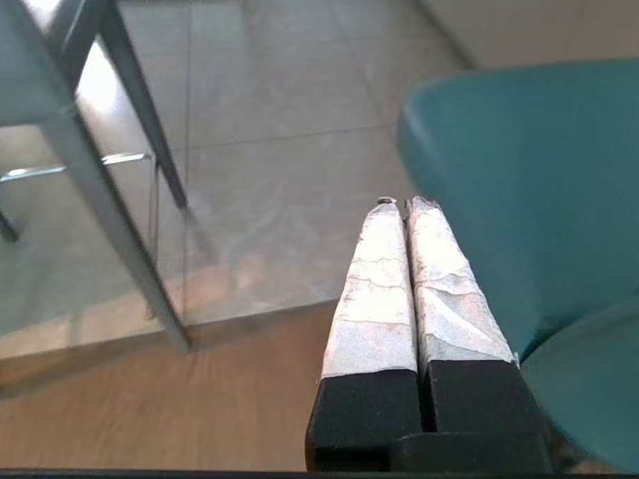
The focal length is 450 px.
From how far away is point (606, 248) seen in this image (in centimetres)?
29.4

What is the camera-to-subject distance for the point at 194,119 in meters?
1.501

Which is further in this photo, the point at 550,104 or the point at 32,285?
the point at 32,285

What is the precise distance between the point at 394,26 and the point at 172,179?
1.305 meters

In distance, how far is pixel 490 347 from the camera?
8.3 centimetres

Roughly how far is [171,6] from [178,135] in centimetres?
95.0

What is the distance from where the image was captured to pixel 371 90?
1.605m

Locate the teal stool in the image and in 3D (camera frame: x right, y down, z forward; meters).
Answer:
[613,207], at (0.221, -0.024, 0.317)

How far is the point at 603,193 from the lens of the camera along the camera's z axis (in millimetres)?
327

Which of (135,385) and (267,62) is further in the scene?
(267,62)

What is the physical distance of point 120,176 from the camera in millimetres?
1317

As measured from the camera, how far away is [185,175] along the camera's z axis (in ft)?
4.334

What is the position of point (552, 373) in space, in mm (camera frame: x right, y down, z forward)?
(143, 82, 261)

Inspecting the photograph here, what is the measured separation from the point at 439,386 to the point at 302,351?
35.08 inches

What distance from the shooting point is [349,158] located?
1.359 metres

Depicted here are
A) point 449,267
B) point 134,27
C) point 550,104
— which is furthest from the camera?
point 134,27

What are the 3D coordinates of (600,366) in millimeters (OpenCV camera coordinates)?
(158, 72, 237)

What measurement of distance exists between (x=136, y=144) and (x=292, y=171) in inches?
19.29
